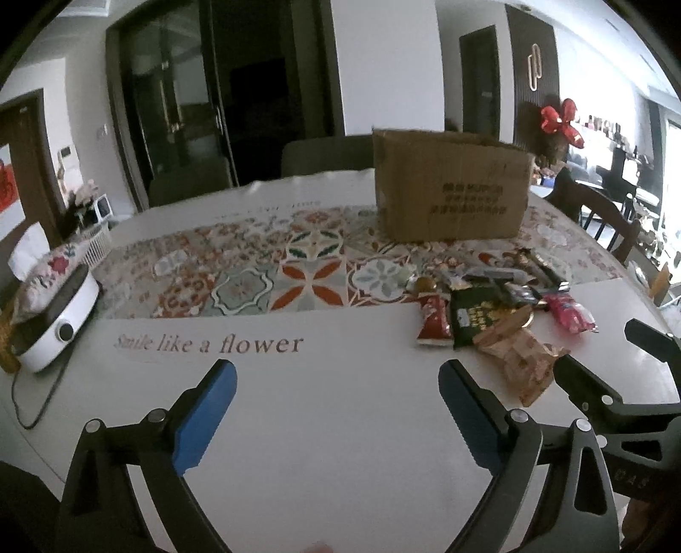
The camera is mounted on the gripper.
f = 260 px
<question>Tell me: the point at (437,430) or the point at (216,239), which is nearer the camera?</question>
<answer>point at (437,430)</answer>
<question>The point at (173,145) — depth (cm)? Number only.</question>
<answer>137.0</answer>
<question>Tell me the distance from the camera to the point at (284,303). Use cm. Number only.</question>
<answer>29.9</answer>
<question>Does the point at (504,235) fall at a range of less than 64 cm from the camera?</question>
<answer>yes</answer>
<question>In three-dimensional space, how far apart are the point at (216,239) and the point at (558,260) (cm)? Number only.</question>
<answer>61.6</answer>
